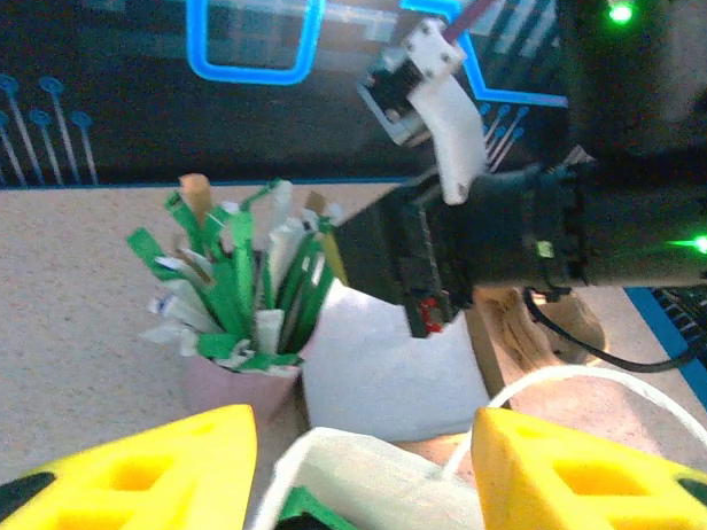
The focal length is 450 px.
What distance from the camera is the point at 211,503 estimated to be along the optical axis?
0.227 feet

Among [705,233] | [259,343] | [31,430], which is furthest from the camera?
[31,430]

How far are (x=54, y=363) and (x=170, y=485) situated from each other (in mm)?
437

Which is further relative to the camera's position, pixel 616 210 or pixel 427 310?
pixel 427 310

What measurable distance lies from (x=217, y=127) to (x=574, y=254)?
1.533ft

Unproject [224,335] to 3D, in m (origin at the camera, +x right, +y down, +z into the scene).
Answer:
(-0.072, 0.040, 0.250)

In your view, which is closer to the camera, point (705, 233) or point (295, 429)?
point (705, 233)

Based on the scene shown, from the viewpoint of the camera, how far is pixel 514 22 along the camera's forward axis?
543 millimetres

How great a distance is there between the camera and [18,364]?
0.403 metres

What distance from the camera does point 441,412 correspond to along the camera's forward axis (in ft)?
1.508

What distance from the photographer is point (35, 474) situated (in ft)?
0.212

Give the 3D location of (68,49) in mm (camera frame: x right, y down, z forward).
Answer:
(-270, -203, 420)

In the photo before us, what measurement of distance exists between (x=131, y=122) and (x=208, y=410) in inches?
13.18

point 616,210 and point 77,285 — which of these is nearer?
point 616,210

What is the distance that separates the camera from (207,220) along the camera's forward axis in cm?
28.1

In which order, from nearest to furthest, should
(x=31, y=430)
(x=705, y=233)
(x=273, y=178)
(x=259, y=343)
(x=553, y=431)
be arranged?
(x=553, y=431), (x=705, y=233), (x=259, y=343), (x=31, y=430), (x=273, y=178)

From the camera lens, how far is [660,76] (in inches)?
5.63

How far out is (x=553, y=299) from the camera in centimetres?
21.2

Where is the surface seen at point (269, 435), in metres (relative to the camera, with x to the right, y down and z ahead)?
(-0.081, 0.165, 0.430)

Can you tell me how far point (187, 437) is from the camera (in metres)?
0.075

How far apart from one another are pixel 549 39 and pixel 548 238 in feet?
1.692

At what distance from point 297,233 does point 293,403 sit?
22.0 cm

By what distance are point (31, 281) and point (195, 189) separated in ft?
0.947
